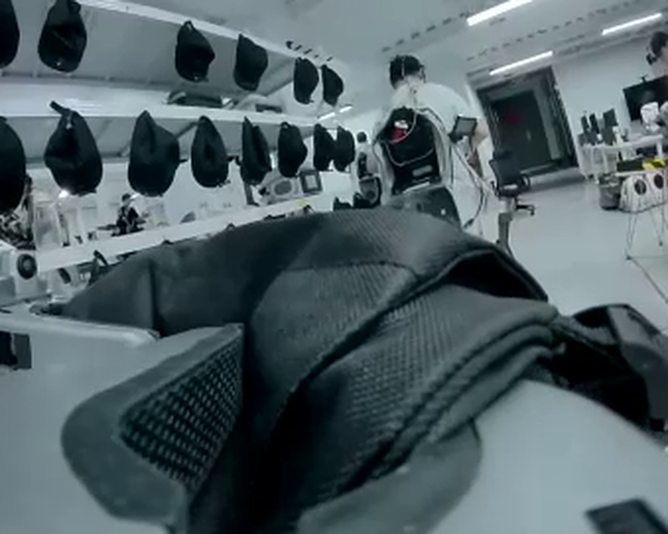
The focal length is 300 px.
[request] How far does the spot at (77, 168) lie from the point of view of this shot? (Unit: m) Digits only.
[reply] 0.560
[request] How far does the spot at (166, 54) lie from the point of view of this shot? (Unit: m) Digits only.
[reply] 0.978
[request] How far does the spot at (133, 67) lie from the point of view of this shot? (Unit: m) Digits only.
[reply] 0.991
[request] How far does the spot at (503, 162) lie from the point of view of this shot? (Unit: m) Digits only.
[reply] 4.707
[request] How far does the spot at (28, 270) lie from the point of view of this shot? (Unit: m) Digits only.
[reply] 0.154
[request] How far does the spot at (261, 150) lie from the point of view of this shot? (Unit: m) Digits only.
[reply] 1.104
